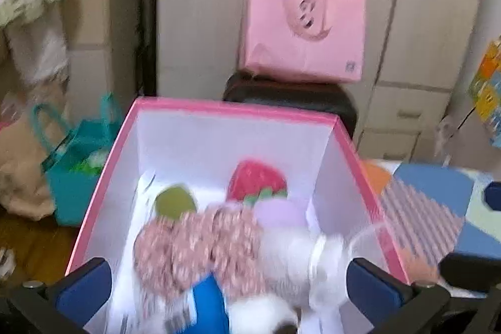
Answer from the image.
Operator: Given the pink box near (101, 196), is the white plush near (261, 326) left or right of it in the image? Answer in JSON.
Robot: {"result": "right"}
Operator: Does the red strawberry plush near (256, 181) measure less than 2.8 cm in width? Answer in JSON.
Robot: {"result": false}
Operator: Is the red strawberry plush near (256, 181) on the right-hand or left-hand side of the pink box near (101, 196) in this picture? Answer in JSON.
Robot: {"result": "right"}
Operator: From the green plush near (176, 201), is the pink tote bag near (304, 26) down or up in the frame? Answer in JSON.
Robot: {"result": "up"}
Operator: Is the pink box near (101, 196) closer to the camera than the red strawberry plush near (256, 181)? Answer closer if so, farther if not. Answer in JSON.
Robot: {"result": "closer"}
